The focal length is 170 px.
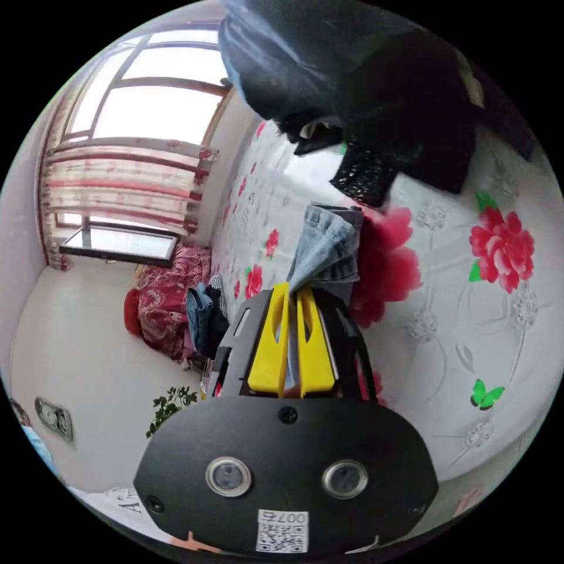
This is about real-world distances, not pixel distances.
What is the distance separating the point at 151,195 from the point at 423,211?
6.989 ft

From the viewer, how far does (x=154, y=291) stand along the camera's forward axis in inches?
49.14

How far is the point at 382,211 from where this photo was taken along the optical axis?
0.198 metres

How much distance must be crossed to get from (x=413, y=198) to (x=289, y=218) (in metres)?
0.319

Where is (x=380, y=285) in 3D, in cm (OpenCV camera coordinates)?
(12.9, -0.7, 19.9)

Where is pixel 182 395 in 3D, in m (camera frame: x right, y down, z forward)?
(-0.688, 0.711, 0.868)

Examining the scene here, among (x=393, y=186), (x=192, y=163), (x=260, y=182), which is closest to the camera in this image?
(x=393, y=186)

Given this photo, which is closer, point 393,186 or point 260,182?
point 393,186

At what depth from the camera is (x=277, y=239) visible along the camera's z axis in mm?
472

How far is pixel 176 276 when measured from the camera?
4.723 feet

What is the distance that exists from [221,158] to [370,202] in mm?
1833

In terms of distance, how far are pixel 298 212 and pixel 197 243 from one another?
1.902 metres

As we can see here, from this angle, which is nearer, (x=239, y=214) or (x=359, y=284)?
(x=359, y=284)

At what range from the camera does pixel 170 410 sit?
2.631 feet

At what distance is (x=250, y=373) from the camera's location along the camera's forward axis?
2.56 inches

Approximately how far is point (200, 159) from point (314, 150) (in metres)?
1.549

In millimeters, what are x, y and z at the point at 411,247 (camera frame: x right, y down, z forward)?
(157, -53, 165)

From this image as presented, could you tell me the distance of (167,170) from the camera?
3.871 feet

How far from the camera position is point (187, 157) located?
1.156m

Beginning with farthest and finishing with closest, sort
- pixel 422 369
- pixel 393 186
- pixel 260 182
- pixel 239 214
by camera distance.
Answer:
pixel 239 214, pixel 260 182, pixel 393 186, pixel 422 369

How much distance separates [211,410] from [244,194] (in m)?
1.131

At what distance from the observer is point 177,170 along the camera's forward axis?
1214mm

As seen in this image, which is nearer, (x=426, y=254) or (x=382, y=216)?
(x=426, y=254)
